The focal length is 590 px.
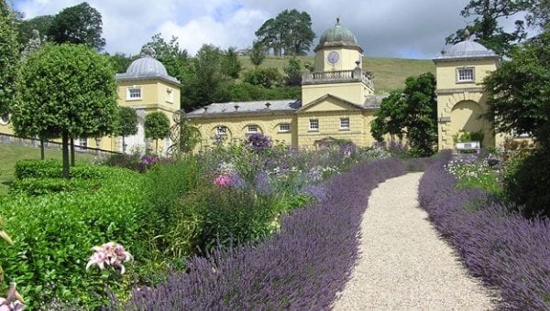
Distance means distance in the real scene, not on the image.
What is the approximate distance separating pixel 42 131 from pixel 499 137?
94.5ft

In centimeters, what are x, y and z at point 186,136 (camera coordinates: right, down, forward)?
(-292, -62, 1955)

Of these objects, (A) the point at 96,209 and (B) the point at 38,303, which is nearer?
(B) the point at 38,303

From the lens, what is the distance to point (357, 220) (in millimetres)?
8812

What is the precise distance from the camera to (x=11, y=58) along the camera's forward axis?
8.77 meters

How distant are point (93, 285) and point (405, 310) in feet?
9.34

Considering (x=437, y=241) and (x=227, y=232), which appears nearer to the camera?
(x=227, y=232)

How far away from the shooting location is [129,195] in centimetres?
706

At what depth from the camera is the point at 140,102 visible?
43.0m

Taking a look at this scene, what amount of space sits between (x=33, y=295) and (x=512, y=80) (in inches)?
1040

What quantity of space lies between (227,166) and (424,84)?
2907cm

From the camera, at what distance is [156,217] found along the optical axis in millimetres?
6883

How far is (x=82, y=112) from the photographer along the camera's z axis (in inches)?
573

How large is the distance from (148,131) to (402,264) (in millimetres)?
35079

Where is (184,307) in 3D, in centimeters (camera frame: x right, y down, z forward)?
(-49, 83, 320)

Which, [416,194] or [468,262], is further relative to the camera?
[416,194]

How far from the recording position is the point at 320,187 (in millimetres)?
10969

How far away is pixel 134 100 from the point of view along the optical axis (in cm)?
4338

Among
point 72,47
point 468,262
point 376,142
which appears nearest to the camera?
point 468,262

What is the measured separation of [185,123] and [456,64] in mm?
22049

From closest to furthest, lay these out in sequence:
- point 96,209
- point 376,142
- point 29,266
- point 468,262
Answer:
point 29,266, point 96,209, point 468,262, point 376,142

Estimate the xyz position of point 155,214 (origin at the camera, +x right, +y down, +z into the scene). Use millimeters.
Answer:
(-1387, 685, 6855)

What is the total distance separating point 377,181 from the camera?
1898 centimetres
